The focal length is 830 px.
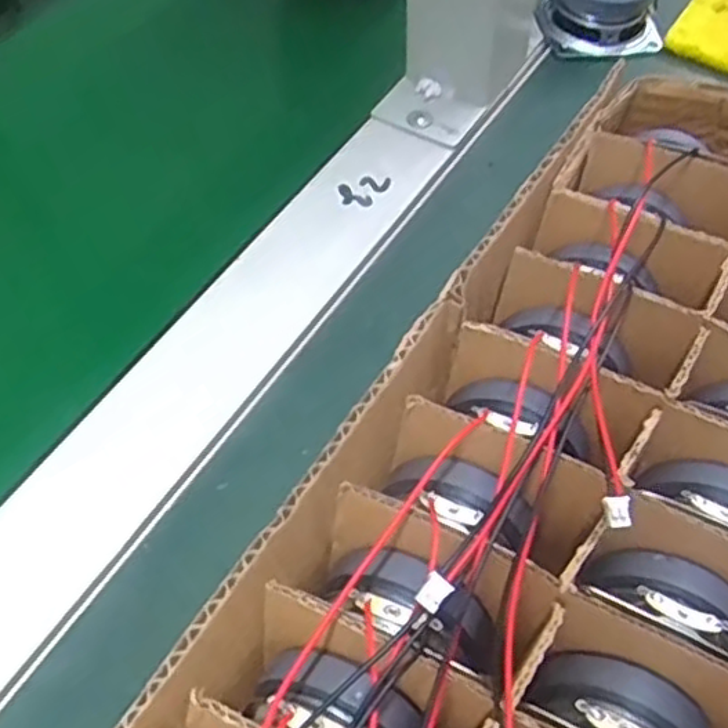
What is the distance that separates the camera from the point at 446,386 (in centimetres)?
24.1

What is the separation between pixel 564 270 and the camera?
0.229 metres

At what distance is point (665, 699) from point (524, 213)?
0.138 meters

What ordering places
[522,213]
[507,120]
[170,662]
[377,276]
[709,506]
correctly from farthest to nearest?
1. [507,120]
2. [377,276]
3. [522,213]
4. [709,506]
5. [170,662]

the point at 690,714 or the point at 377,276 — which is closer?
the point at 690,714

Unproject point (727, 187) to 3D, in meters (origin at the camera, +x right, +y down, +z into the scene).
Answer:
(0.113, -0.055, 0.254)

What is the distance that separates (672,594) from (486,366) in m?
0.075

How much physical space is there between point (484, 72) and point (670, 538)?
22.1cm

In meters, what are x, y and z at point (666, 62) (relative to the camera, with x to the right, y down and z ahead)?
(0.136, -0.134, 0.370)

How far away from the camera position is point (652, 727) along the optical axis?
0.563 ft

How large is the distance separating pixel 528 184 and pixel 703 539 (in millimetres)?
115

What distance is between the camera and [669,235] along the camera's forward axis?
9.54 inches

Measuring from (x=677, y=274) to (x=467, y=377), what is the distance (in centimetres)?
7.2

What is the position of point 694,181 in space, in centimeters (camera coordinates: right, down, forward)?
(10.3, -5.7, 25.7)

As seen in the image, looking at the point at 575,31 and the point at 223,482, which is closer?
the point at 223,482

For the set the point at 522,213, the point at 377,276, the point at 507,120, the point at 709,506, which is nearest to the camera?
the point at 709,506

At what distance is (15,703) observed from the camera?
8.72 inches

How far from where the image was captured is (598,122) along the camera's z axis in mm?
272

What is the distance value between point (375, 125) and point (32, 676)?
240mm

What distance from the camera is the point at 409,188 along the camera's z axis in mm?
328

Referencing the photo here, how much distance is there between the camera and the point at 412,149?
34.1cm

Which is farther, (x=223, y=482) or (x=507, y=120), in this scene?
(x=507, y=120)

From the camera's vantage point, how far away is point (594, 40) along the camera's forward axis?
0.369m
